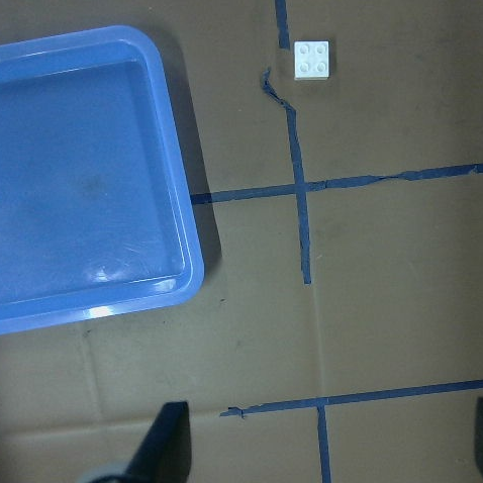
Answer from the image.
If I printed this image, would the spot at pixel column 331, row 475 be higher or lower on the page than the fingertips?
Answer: The spot at pixel column 331, row 475 is lower in the image.
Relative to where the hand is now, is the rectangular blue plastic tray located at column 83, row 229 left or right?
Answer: Left.
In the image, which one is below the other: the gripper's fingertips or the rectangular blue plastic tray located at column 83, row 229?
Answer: The gripper's fingertips appear below the rectangular blue plastic tray located at column 83, row 229 in the image.
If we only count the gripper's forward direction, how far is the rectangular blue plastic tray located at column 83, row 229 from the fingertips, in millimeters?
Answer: 324 mm or so.
